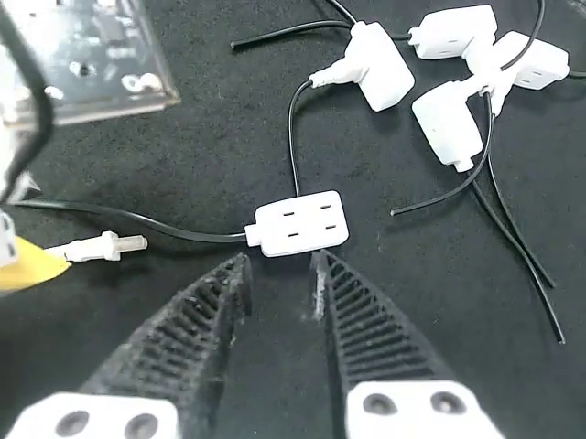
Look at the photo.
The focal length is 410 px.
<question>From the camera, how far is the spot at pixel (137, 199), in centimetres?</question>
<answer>The depth is 24.4 cm.</answer>
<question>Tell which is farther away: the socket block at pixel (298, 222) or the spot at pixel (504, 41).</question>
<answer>The spot at pixel (504, 41) is the farther one.</answer>
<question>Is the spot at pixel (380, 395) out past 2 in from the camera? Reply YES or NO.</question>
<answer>YES</answer>
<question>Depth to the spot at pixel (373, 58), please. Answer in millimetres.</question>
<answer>I'd estimate 267 mm.</answer>
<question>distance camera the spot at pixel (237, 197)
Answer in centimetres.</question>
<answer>Depth: 25.6 cm.</answer>
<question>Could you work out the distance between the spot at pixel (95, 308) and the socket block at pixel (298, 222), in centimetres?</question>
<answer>roughly 12.0 cm</answer>
